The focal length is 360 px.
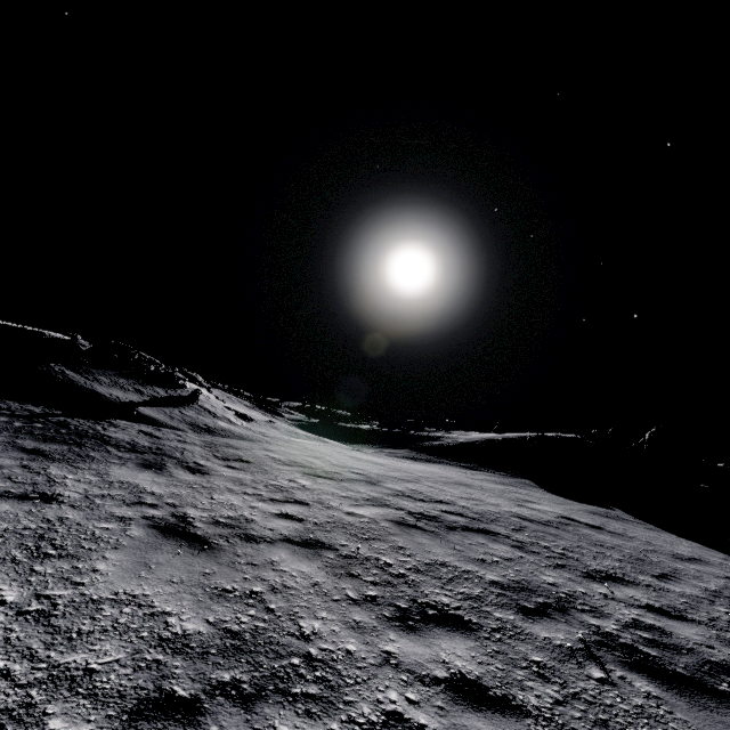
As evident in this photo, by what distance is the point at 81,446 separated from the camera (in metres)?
8.71

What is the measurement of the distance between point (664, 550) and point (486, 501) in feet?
13.7

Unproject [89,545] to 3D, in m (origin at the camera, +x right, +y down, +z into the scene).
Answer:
(-3.17, 2.08, 4.21)

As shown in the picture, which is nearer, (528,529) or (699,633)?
(699,633)

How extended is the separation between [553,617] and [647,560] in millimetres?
4932

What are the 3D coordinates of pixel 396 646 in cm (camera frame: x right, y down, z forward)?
(29, 263, 342)

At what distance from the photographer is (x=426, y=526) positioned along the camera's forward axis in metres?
7.29

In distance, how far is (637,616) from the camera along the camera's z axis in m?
4.94

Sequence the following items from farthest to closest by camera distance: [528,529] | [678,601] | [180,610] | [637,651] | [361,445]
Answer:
[361,445], [528,529], [678,601], [637,651], [180,610]

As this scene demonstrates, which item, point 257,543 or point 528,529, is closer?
point 257,543

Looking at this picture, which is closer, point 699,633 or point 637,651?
point 637,651

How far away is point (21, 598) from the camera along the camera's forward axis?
10.3 ft

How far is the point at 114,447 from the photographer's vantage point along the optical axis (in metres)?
9.19

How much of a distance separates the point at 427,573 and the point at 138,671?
11.9 feet

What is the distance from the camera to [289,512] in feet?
22.0

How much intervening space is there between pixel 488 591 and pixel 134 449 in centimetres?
885

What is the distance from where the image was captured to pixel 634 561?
746 cm

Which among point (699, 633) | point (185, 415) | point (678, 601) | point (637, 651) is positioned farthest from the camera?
point (185, 415)

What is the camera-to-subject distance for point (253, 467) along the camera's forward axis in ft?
34.2

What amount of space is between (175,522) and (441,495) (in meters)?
7.46

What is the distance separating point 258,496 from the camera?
7.46 metres

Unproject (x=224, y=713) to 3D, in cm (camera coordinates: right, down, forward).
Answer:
(-92, 229, 240)

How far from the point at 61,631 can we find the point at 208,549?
1.88m
